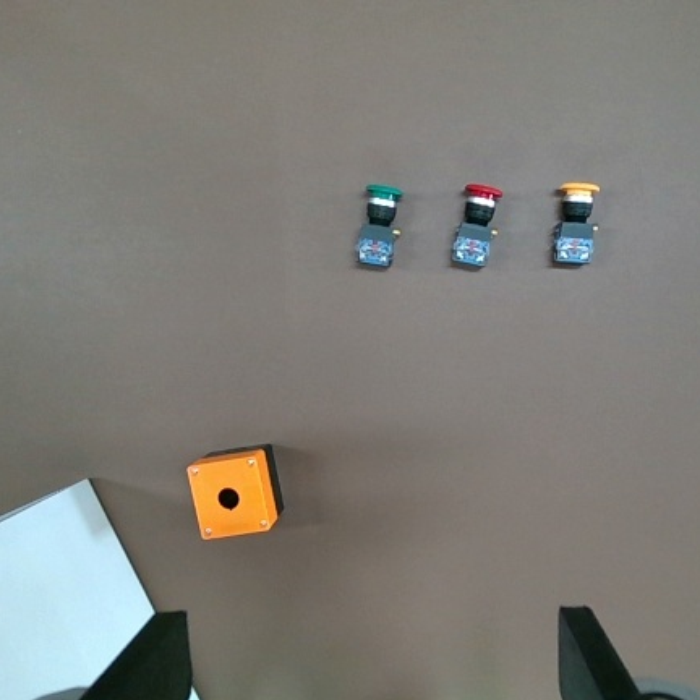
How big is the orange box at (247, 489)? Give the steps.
True size ≈ 8.4 cm
Opposite edges: (194, 500), (278, 484)
Size in pixels = √((278 - 194)² + (500 - 484)²) = 86 px
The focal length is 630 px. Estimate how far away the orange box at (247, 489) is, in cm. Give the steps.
Depth = focal length × true size / size in pixels = 630 × 8.4 / 86 = 61.5 cm
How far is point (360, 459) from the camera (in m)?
0.680
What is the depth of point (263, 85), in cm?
63.0
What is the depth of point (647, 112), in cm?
62.0
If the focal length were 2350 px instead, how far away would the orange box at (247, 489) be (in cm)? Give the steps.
Depth = focal length × true size / size in pixels = 2350 × 8.4 / 86 = 229.5 cm
